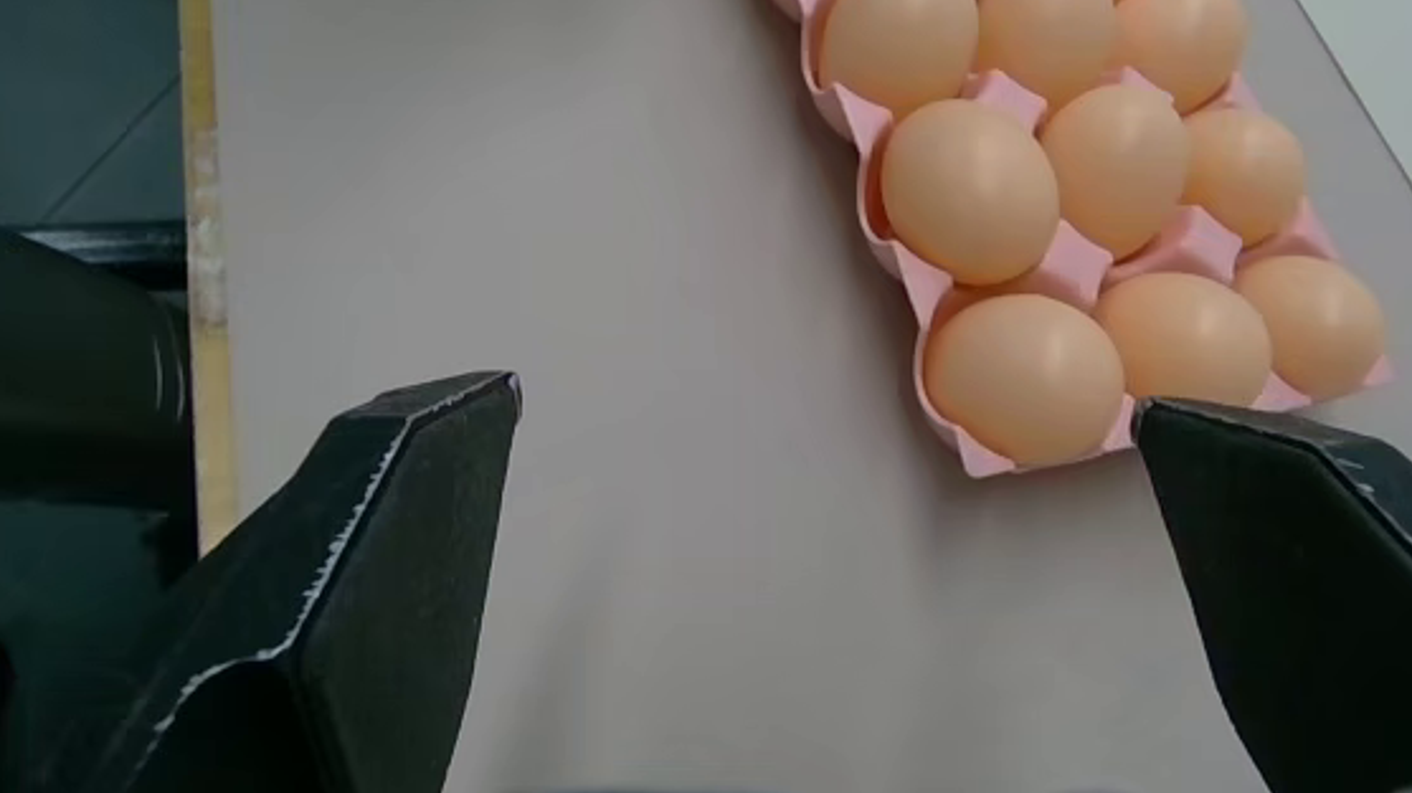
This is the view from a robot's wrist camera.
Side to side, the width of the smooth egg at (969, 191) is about 4.6 centimetres.
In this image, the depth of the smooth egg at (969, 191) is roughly 23.5 centimetres.
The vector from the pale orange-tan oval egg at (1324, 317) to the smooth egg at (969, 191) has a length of 10.2 centimetres.
